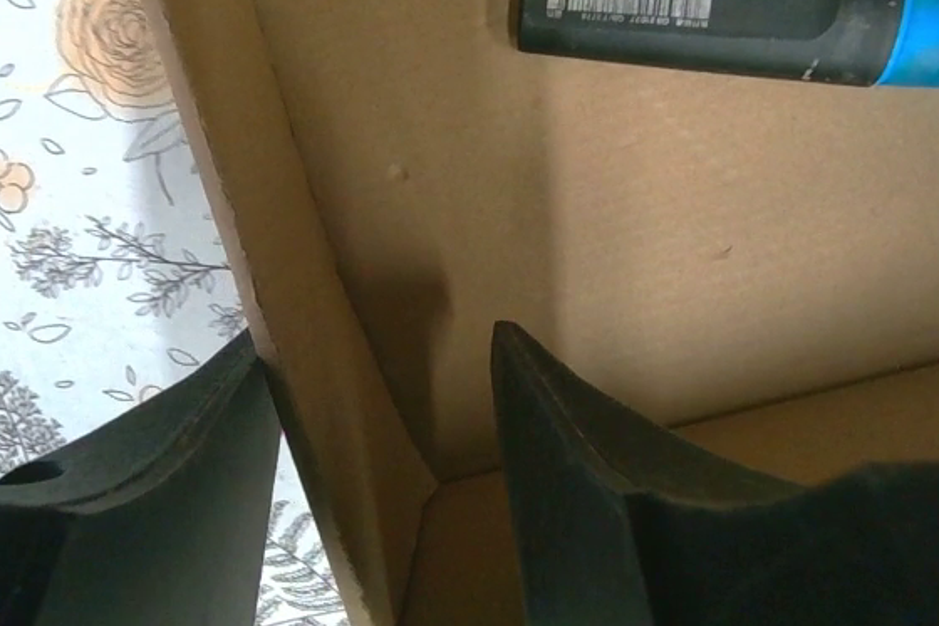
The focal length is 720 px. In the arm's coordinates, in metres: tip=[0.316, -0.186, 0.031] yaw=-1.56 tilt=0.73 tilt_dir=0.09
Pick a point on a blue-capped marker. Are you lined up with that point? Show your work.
Blue-capped marker: pixel (798, 10)
Spot straight below the gripper: (402, 306)
Error right in the picture ~ 0.080 m
Error up in the picture ~ 0.065 m
Picture right, in the arm's axes = (cos(yaw), sin(yaw)) = (cos(-1.56), sin(-1.56)) = (0.011, -1.000)
Picture up, in the arm's axes = (-sin(yaw), cos(yaw)) = (1.000, 0.011)
Move = error right * picture right + error up * picture up = 0.080 * (0.011, -1.000) + 0.065 * (1.000, 0.011) = (0.066, -0.079) m
Goal = tip + move = (0.316, -0.186) + (0.066, -0.079) = (0.382, -0.265) m
Length of the move = sqrt(0.066**2 + (-0.079)**2) = 0.103 m
Lined up (within 0.02 m)? 0.103 >= 0.02, so no
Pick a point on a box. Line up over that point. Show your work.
Box: pixel (802, 257)
Spot straight below the gripper: (402, 306)
Error right in the picture ~ 0.094 m
Error up in the picture ~ 0.013 m
Picture right, in the arm's axes = (cos(yaw), sin(yaw)) = (cos(-1.56), sin(-1.56)) = (0.011, -1.000)
Picture up, in the arm's axes = (-sin(yaw), cos(yaw)) = (1.000, 0.011)
Move = error right * picture right + error up * picture up = 0.094 * (0.011, -1.000) + 0.013 * (1.000, 0.011) = (0.014, -0.094) m
Goal = tip + move = (0.316, -0.186) + (0.014, -0.094) = (0.330, -0.280) m
Length of the move = sqrt(0.014**2 + (-0.094)**2) = 0.095 m
Lined up before moving (within 0.02 m)? 0.095 >= 0.02, so no
